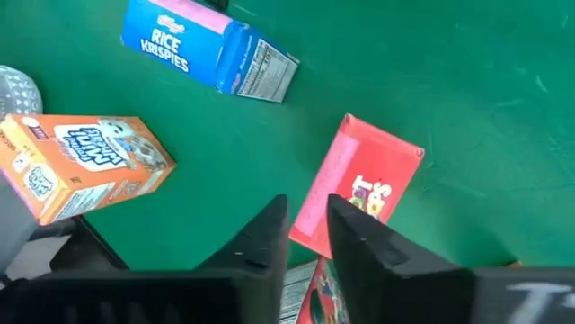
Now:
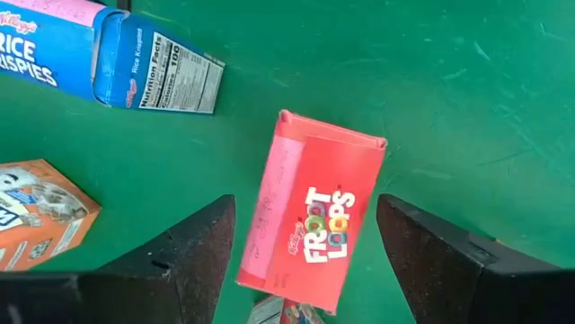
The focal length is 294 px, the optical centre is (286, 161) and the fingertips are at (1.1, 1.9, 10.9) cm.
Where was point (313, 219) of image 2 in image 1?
[355, 200]
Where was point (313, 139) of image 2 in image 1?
[367, 140]
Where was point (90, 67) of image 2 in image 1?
[214, 63]
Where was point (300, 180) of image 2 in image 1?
[351, 168]
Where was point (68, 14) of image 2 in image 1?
[208, 24]
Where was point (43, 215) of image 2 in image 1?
[138, 162]
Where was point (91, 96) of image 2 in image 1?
[210, 84]
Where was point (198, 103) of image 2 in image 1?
[273, 94]
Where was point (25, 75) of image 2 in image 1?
[167, 61]
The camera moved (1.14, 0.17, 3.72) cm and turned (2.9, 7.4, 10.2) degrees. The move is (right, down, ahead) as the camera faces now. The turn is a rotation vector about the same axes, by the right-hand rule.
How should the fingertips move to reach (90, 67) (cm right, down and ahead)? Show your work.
Same point in image 1: (214, 63)
Lens distortion: small
With the camera's turn undone = (214, 63) rotated by (-2.9, -7.4, -10.2) degrees = (158, 93)
Shift in x = 158 - 90 = 68 px
Pixels from centre = 158 - 286 = -128 px
Depth = (focal length * move right - pixels from centre * move ahead) / shift = (294 * 1.14 - (-128) * 3.72) / 68 = (335.16 - (-476.16)) / 68 = 811.32 / 68 = 11.9 cm
Right of the camera ≈ -8.1 cm
Down from the camera ≈ -3.8 cm
From the fingertips = (right, down, depth) - fingertips = (-8.1, -3.8, 11.9) - (1.1, 1.9, 10.9) = (-9.2, -5.7, 1.0) cm
If I closed now, would that point be between the fingertips? no
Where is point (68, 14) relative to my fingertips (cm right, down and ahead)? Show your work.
Same point in image 1: (208, 24)
Lens distortion: small
With the camera's turn undone = (208, 24) rotated by (-2.9, -7.4, -10.2) degrees = (145, 55)
Shift in x = 145 - 68 = 77 px
Pixels from centre = 145 - 286 = -141 px
Depth = (focal length * move right - pixels from centre * move ahead) / shift = (294 * 1.14 - (-141) * 3.72) / 77 = (335.16 - (-524.52)) / 77 = 859.68 / 77 = 11.2 cm
Right of the camera = (x - centre x) * depth / focal length = (68 - 286) * 11.2 / 294 = -8.3 cm
Down from the camera = (y - centre y) * depth / focal length = (14 - 161) * 11.2 / 294 = -5.6 cm
From the fingertips = (right, down, depth) - fingertips = (-8.3, -5.6, 11.2) - (1.1, 1.9, 10.9) = (-9.4, -7.5, 0.3) cm
If I closed now, would that point be between the fingertips? no
